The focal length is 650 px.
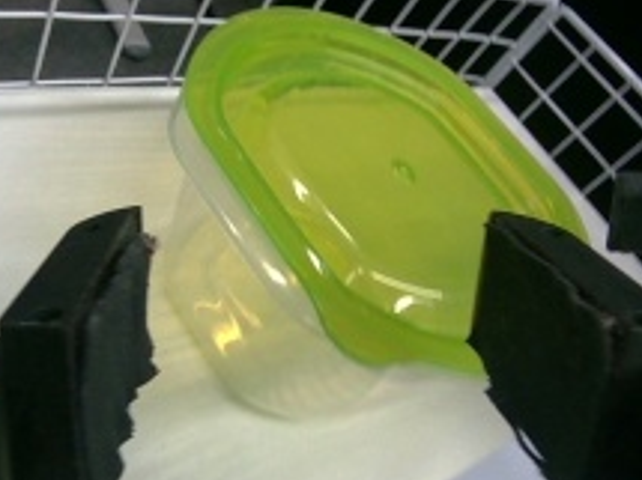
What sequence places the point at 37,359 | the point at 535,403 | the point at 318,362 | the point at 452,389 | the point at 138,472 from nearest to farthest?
the point at 37,359
the point at 535,403
the point at 138,472
the point at 318,362
the point at 452,389

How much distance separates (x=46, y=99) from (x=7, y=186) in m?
0.035

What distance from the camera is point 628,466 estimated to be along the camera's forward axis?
0.082 m

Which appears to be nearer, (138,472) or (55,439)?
(55,439)

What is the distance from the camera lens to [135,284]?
0.088 metres

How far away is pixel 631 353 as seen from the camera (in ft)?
0.250

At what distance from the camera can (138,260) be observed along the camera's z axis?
3.48 inches

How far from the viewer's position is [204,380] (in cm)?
15.9

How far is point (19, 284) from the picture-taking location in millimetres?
149

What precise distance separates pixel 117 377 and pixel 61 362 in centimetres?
1.6

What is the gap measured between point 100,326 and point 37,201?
0.355ft

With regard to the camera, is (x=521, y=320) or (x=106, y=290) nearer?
(x=106, y=290)

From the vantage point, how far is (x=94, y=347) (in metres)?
0.069

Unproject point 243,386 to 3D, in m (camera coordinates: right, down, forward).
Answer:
(-0.020, 0.037, 0.161)

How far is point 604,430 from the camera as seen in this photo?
3.15 inches

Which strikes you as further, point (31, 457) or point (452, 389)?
point (452, 389)

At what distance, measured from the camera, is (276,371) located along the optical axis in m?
0.160

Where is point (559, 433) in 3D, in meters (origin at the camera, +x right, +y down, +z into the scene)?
(0.030, 0.025, 0.087)

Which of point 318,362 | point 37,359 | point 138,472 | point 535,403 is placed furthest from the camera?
point 318,362

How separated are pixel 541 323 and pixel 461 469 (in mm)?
110

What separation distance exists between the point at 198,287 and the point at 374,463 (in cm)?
6.5

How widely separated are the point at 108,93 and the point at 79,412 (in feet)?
0.507

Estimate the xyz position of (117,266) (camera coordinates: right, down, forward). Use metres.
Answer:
(-0.026, 0.003, 0.082)
